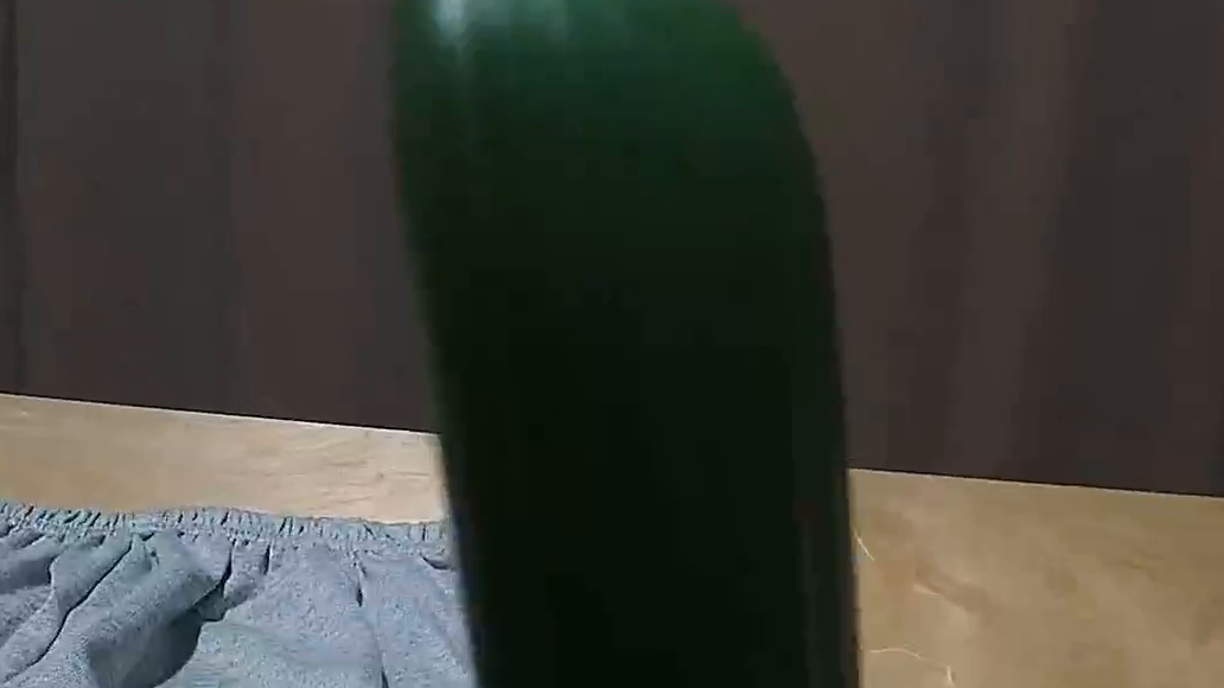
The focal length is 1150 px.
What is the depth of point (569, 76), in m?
0.069
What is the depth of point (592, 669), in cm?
7.6
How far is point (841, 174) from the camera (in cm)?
109.7
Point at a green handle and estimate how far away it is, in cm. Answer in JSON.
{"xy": [605, 157], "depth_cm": 6.9}
